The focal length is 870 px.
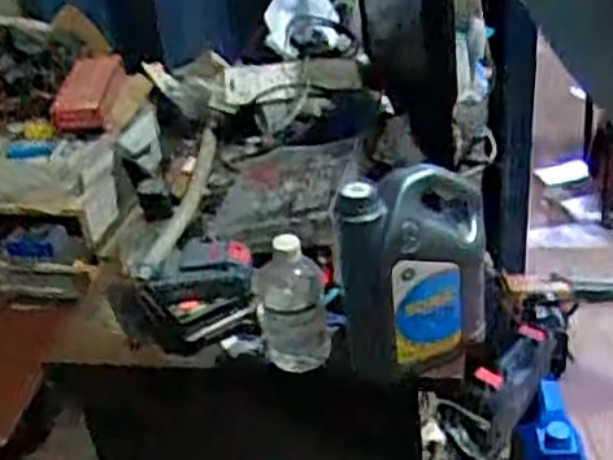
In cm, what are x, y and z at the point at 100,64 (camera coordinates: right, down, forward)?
(-26.9, -21.7, 114.8)

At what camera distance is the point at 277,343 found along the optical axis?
933 millimetres

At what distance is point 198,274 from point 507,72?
0.458m

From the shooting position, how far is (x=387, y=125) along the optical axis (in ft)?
3.467

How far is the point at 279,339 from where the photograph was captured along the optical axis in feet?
3.045

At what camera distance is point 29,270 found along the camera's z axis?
1420 mm

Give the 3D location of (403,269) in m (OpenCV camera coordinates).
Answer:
(0.093, 0.038, 0.829)

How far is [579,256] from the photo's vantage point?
4.893 ft

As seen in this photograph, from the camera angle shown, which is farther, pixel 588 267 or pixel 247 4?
pixel 588 267

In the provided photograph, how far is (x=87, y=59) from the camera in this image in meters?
1.149

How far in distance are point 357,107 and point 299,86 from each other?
7.5 cm

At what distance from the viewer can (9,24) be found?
1.122 m

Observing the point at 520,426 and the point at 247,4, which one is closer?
the point at 247,4

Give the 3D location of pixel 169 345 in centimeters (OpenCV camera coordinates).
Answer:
(-15.3, 12.8, 97.5)

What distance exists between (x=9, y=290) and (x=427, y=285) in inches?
32.88

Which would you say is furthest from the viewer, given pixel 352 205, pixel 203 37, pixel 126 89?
pixel 126 89

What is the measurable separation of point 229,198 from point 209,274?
0.132 metres

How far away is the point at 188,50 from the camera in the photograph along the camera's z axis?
109.7 cm

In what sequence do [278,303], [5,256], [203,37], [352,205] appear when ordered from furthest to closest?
[5,256]
[203,37]
[278,303]
[352,205]

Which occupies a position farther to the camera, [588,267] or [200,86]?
[588,267]

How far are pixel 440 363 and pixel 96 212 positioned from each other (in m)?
0.662

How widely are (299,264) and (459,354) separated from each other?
0.642ft

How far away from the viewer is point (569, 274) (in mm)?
1500
